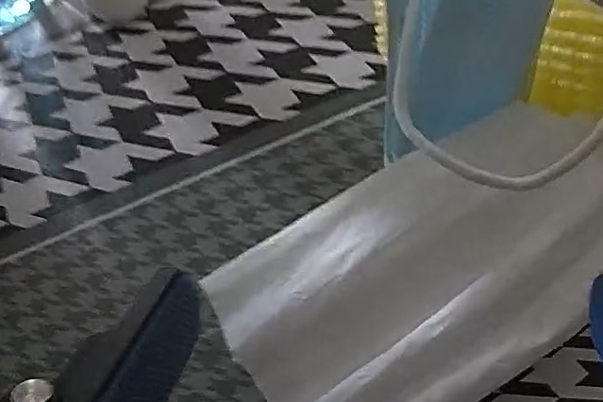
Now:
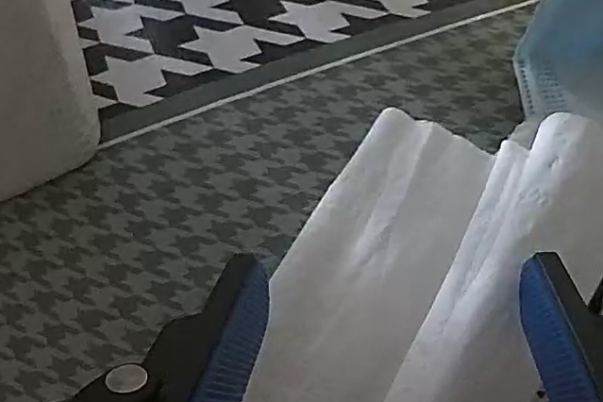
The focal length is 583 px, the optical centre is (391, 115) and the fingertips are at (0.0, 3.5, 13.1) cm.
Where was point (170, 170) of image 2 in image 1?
[45, 288]
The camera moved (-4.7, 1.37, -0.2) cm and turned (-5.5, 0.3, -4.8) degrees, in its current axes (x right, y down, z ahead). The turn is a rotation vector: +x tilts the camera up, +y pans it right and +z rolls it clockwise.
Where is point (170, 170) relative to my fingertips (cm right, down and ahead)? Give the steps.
Match in image 1: (45, 288)
Lens distortion: too large to triangulate
Depth ≈ 15.3 cm
Right of the camera ≈ -6.1 cm
Down from the camera ≈ 1.5 cm
Offset = (right, down, depth) − fingertips = (-6.1, 1.5, 15.3) − (0.0, 3.5, 13.1) = (-6.1, -2.0, 2.2) cm
Is that point where the fingertips would close? no
